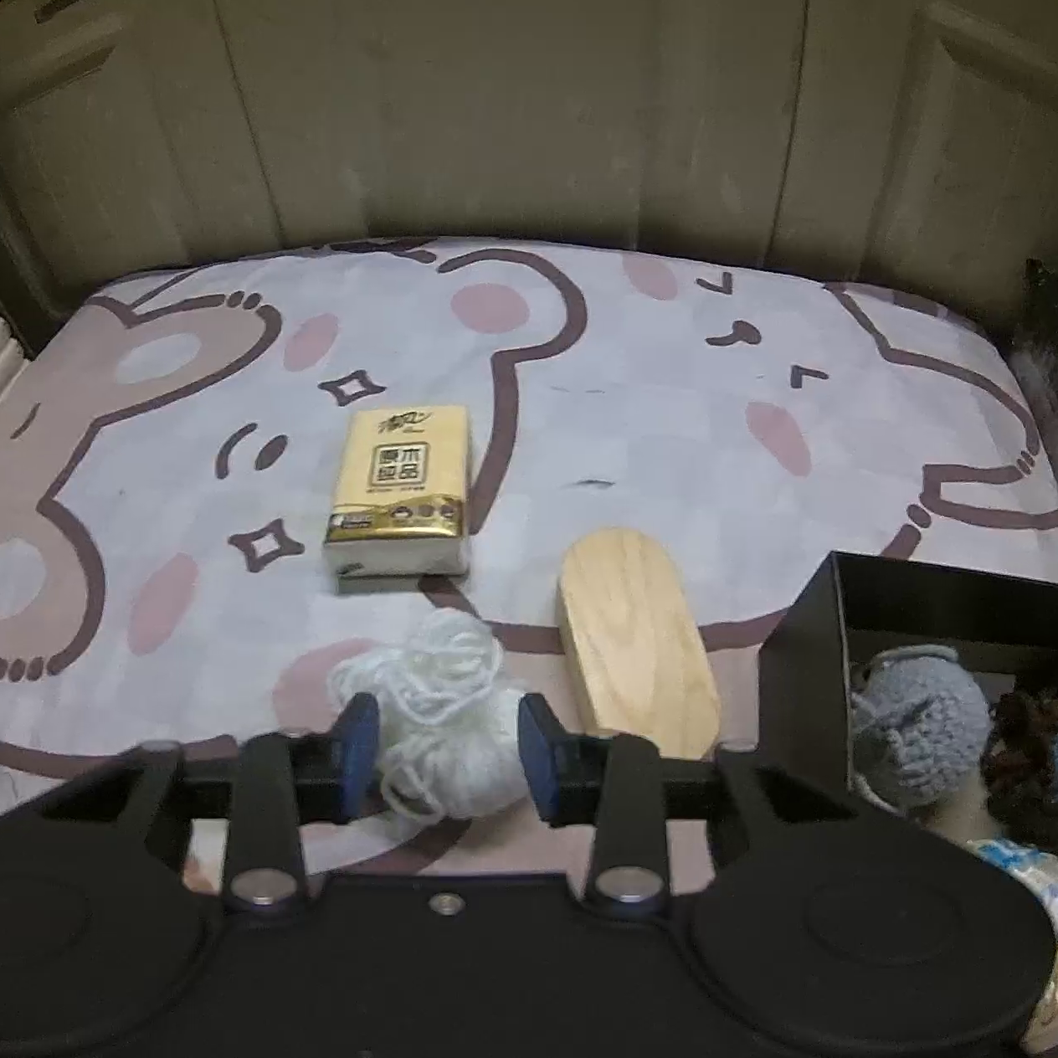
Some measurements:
nearest to cam (the black box|the tissue pack):
The black box
sensor-to-bed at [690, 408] distance:
29.5 cm
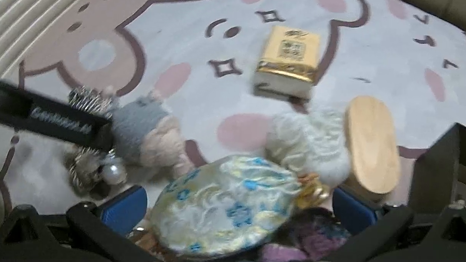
nearest to cam (the yellow tissue pack|the cream yarn ball):
The cream yarn ball
sensor-to-blue-flowered silk pouch distance:
16.7 cm
